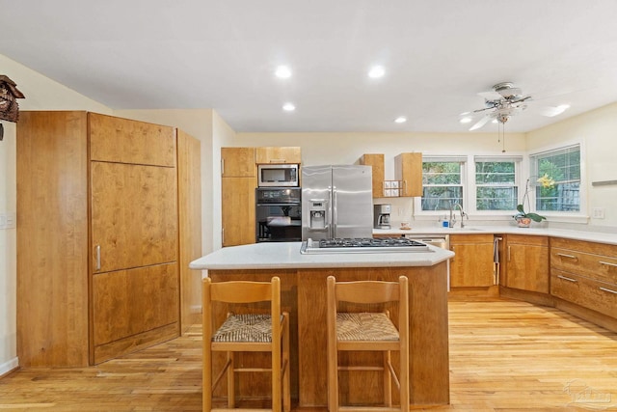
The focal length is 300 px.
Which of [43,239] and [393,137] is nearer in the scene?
[43,239]

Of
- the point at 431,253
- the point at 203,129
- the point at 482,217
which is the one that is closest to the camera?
the point at 431,253

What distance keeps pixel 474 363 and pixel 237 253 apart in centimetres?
205

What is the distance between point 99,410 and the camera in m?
1.87

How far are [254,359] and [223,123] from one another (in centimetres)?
295

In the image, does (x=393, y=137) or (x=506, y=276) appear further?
(x=393, y=137)

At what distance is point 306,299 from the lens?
183 centimetres

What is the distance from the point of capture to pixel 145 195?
105 inches

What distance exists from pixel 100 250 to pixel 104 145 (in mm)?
860

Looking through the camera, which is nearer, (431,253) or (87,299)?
(431,253)

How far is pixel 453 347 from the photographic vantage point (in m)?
2.62

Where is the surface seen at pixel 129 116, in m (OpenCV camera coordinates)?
(-2.11, -1.06, 3.52)

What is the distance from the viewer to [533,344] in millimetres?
2650

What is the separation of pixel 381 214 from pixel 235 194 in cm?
212

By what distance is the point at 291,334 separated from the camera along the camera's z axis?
75.5 inches

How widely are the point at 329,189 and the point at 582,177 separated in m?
3.16

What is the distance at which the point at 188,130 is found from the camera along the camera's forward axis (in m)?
3.46

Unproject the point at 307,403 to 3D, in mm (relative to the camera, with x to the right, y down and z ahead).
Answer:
(-9, 1218, 1833)

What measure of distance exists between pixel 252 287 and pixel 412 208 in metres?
3.74

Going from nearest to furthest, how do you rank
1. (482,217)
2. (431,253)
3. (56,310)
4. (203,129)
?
(431,253) < (56,310) < (203,129) < (482,217)

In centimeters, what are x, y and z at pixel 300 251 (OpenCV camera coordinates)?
(-6, 33, 214)

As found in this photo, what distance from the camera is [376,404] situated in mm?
1834

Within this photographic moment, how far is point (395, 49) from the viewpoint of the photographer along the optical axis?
2176mm
